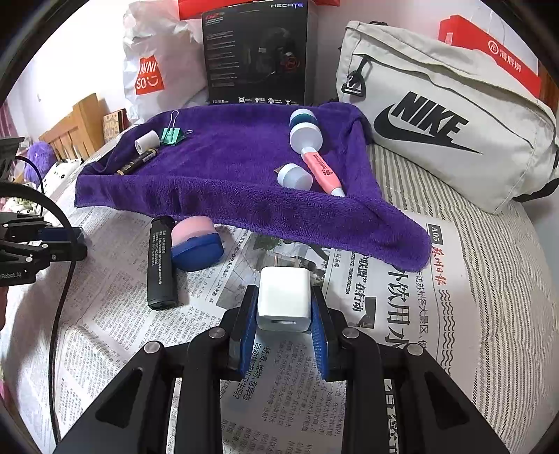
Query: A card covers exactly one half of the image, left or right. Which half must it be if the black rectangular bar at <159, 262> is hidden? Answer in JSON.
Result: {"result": "left"}
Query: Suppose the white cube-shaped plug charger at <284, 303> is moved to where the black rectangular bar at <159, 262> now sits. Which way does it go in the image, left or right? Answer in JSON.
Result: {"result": "left"}
